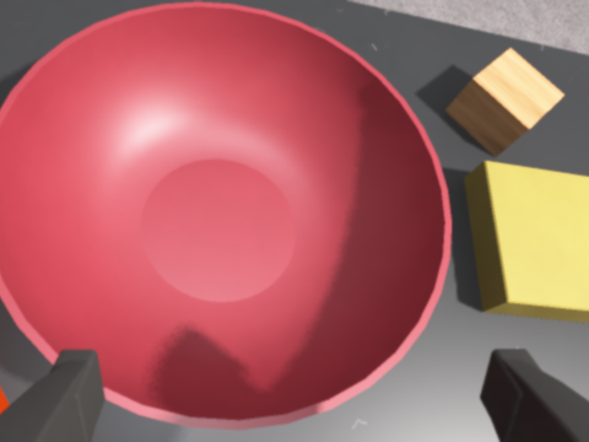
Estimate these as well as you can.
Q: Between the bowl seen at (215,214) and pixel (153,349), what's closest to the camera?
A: pixel (153,349)
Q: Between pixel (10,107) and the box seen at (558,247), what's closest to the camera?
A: pixel (10,107)
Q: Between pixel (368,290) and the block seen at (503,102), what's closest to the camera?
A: pixel (368,290)
